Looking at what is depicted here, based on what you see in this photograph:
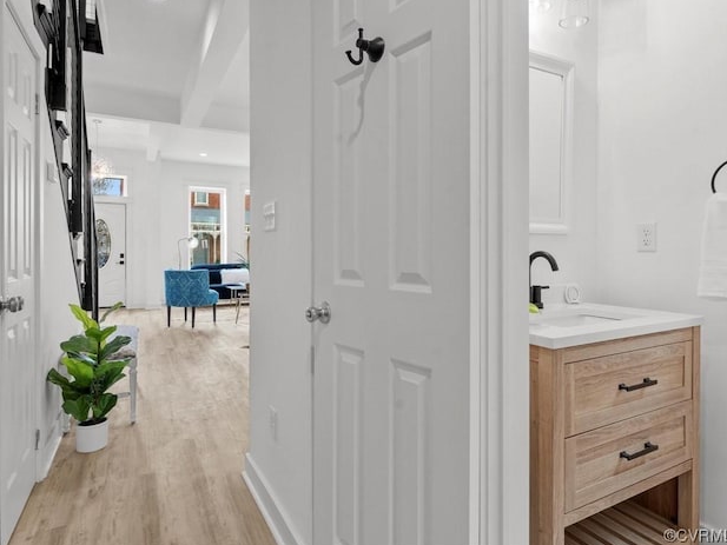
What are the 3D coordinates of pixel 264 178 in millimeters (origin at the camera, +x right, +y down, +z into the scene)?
(-421, -402, 1950)

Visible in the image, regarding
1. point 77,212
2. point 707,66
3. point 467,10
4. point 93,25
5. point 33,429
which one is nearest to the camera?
point 467,10

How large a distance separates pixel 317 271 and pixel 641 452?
1151 millimetres

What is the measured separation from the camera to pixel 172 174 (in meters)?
9.10

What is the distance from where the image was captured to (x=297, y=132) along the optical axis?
1.59 m

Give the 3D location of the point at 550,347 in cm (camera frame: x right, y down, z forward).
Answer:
(50, 20, 121)

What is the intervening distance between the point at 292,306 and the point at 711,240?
1.52m

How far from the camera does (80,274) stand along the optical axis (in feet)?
10.6

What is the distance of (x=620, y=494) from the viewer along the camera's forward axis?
1.38 m

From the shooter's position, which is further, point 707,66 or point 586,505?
point 707,66

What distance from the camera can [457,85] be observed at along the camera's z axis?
0.88m

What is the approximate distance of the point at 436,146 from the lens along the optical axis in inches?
37.2

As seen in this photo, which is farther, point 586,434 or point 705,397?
point 705,397

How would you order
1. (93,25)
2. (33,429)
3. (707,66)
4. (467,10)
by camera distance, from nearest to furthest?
1. (467,10)
2. (707,66)
3. (33,429)
4. (93,25)

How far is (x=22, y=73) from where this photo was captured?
195 centimetres

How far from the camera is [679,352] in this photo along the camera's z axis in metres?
1.53

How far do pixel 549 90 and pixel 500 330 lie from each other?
1484mm

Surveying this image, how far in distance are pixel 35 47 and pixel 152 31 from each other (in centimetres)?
246

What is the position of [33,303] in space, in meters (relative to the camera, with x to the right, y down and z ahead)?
(-1.55, 0.14, 2.16)

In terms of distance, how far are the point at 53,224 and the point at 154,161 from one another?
6693 mm

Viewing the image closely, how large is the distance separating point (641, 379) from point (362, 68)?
1248 millimetres

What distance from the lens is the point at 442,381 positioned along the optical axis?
95cm

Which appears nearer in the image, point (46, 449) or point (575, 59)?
point (575, 59)
